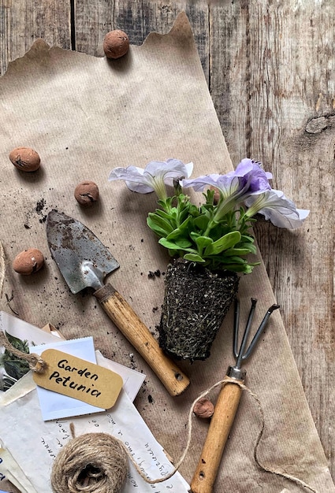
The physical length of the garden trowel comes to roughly 212 mm.
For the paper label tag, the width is 36 mm.
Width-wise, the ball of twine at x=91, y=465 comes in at 72 mm.
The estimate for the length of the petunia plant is 179 mm.
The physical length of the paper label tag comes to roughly 82 mm.
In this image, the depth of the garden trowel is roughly 750 mm.
